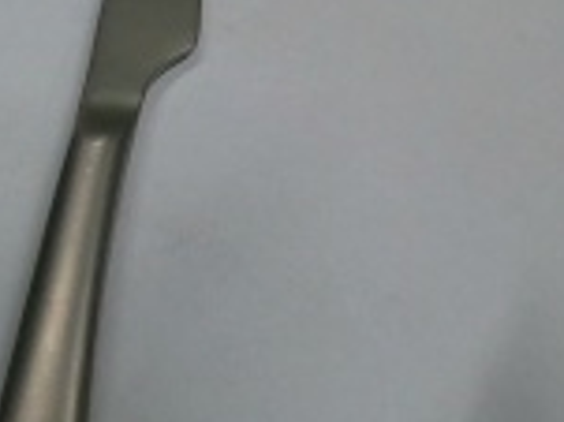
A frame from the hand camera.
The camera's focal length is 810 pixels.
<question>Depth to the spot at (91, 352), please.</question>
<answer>Roughly 12.7 cm</answer>
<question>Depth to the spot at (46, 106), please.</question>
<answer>Roughly 15.7 cm</answer>
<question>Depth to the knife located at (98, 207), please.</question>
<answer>Roughly 14.2 cm</answer>
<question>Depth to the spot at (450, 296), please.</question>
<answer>Roughly 14.5 cm</answer>
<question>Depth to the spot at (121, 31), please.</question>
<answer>Roughly 17.0 cm</answer>
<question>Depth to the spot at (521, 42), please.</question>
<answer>Roughly 19.3 cm</answer>
